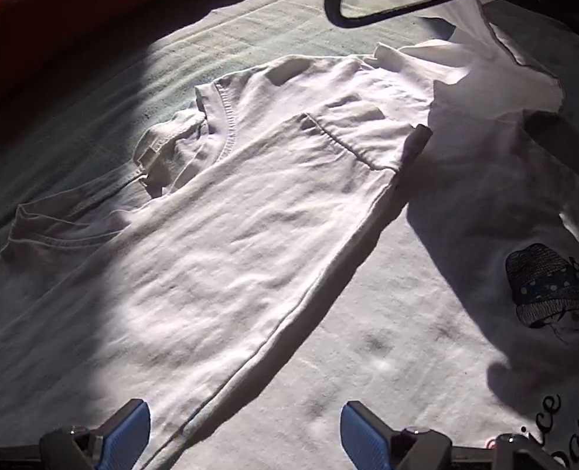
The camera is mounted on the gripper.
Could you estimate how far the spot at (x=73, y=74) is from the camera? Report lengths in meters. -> 0.422
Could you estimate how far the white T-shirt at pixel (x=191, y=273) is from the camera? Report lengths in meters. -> 0.243
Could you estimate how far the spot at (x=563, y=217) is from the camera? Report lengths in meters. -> 0.264
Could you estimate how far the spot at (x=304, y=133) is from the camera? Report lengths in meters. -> 0.308
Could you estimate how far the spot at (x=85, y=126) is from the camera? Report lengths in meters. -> 0.357
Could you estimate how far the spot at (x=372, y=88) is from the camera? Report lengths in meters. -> 0.351
